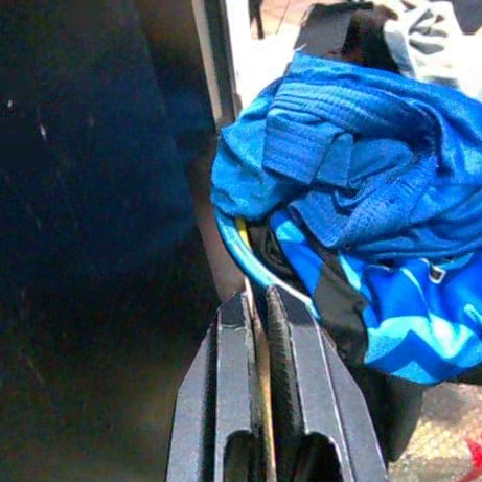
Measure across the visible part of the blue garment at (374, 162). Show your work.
Actual span ≈ 13.8 cm
Edge pixels: (352, 252), (397, 75)
Span in the image = √((397 - 352)² + (252 - 75)²) = 183 px
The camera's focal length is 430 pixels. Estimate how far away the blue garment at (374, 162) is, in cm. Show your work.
Distance = focal length × actual span / span in the image = 430 × 13.8 / 183 = 32.4 cm
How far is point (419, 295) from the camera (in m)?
0.300
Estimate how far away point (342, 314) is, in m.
0.312
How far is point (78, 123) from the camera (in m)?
0.195
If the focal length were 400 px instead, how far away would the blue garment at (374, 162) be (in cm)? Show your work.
Distance = focal length × actual span / span in the image = 400 × 13.8 / 183 = 30.2 cm
